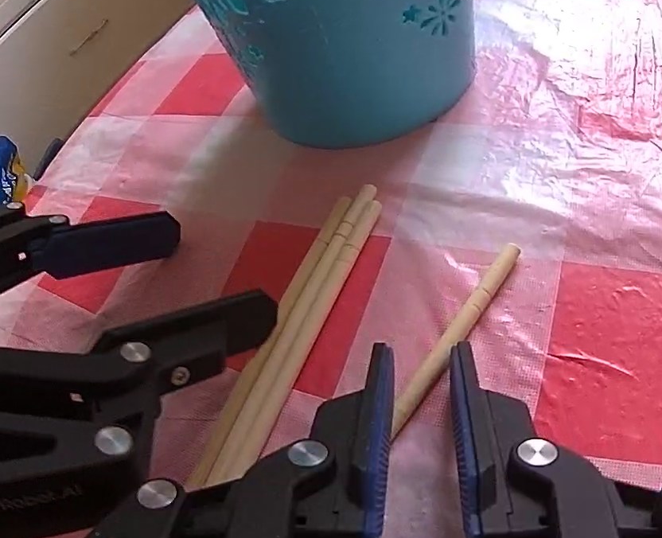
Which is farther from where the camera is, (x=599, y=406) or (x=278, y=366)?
(x=278, y=366)

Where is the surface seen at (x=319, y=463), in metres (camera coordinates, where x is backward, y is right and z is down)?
(-0.081, -0.003, 0.034)

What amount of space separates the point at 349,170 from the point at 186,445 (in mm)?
115

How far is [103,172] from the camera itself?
24.6 centimetres

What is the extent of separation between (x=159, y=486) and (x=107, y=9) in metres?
1.379

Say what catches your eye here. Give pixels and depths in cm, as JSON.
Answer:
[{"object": "single chopstick", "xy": [476, 297], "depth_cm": 13.5}, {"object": "teal cut-out basket", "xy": [340, 25], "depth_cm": 14.1}]

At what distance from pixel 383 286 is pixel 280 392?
4.6 cm

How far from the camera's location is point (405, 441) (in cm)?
12.3

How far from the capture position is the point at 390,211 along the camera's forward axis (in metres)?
0.166

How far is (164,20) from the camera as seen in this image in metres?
1.267

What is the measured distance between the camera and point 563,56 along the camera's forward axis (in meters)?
0.181

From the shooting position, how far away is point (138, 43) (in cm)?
122.0

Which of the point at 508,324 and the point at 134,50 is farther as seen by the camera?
the point at 134,50

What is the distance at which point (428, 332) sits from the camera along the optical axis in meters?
0.138

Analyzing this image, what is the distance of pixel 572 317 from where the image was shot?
4.89 inches

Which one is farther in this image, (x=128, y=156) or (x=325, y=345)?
(x=128, y=156)

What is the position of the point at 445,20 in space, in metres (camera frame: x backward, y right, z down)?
(-0.153, 0.038, -0.088)

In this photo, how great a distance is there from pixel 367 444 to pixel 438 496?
42mm
